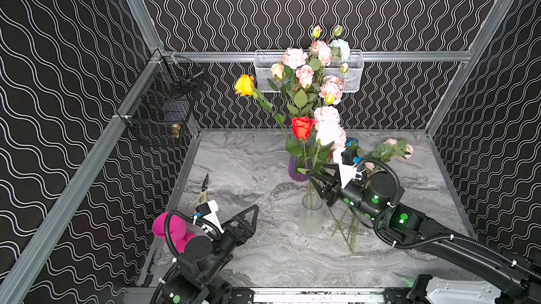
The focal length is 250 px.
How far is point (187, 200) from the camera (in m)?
0.985
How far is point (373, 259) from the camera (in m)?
0.843
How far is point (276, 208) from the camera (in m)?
0.961
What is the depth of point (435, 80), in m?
1.047
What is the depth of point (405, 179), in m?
1.042
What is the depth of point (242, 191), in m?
1.007
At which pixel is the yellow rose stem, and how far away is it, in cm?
(244, 83), 77.7 cm
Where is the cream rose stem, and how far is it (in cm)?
(277, 70), 81.0 cm
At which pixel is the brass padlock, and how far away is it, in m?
(175, 127), 0.830 m
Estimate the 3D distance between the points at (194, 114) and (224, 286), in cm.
82.1
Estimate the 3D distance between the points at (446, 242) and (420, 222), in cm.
6.2
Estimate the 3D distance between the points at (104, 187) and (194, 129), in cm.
58.5
